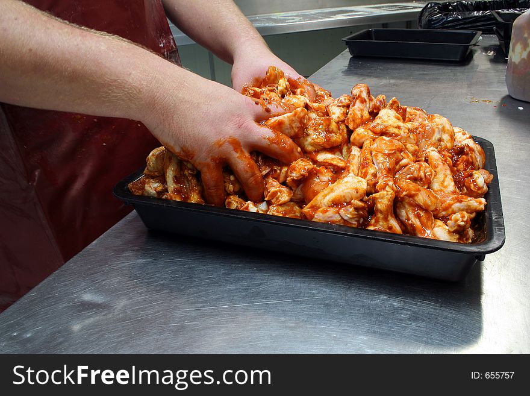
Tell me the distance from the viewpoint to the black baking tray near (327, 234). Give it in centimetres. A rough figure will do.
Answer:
63
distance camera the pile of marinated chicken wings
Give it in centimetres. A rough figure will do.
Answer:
73
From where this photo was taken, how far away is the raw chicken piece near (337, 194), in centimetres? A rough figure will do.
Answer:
67
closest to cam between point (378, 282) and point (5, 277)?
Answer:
point (378, 282)
